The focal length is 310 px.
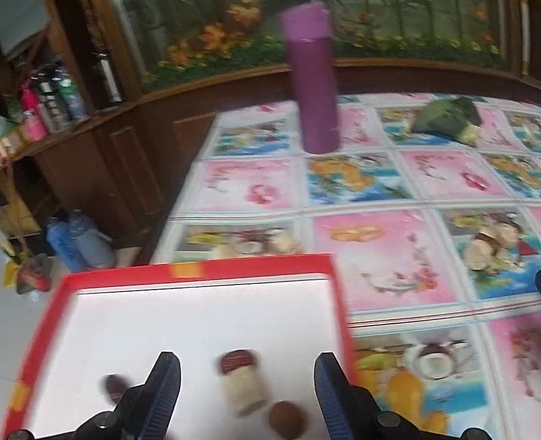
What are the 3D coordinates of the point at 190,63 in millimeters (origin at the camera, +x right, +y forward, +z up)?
(-332, 1237, 701)

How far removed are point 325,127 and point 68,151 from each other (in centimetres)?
131.5

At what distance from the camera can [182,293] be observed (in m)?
0.265

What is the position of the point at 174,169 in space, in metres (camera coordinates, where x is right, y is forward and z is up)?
(-0.467, 1.507, 0.264)

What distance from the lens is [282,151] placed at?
0.488m

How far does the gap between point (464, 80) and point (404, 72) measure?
11.63 inches

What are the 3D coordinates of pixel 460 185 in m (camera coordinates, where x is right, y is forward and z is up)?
(0.247, 0.356, 0.055)

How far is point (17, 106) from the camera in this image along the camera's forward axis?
4.453ft

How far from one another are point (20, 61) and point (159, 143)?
4.031 feet

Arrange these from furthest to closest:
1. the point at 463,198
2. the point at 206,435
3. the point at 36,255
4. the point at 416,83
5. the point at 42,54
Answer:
the point at 36,255 → the point at 42,54 → the point at 416,83 → the point at 463,198 → the point at 206,435

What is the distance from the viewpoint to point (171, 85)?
127.5 centimetres

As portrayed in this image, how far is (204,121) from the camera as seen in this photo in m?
1.343

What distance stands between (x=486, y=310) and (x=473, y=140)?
334 mm

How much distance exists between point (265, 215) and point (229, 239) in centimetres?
5.3

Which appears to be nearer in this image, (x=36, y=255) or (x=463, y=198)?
(x=463, y=198)

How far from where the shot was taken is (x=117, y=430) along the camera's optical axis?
61 millimetres

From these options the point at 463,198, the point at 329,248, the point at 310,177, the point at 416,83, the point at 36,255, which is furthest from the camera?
the point at 36,255

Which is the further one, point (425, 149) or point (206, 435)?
point (425, 149)

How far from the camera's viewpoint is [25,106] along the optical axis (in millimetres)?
1323

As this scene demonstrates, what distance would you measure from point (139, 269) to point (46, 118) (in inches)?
62.73

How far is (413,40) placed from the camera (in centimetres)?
111.9

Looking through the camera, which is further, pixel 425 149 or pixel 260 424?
pixel 425 149

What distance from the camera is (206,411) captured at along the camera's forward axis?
0.583ft
